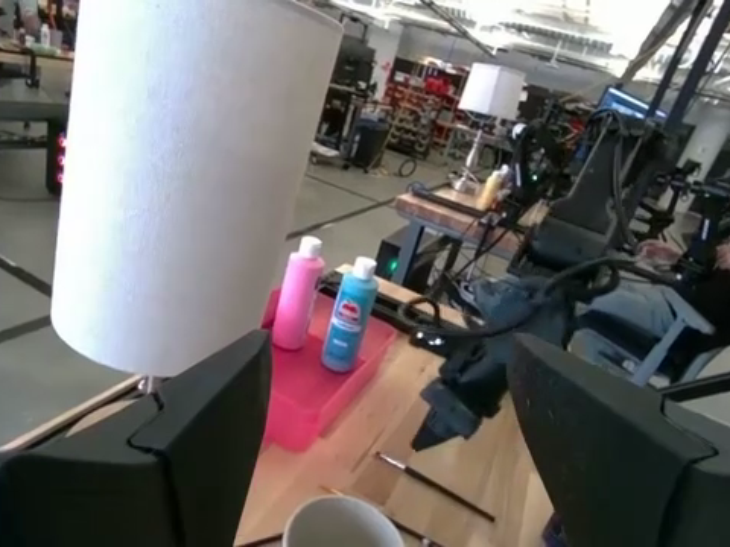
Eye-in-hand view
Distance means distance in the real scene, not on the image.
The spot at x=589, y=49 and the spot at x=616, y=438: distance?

Approx. 19.8 feet

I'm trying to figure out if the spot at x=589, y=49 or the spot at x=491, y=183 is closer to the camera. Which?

The spot at x=491, y=183

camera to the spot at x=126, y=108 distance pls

Approx. 0.9 feet

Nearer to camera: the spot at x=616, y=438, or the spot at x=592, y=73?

The spot at x=616, y=438

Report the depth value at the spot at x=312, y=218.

Approx. 13.6 feet

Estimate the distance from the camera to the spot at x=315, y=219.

Approx. 13.5 feet

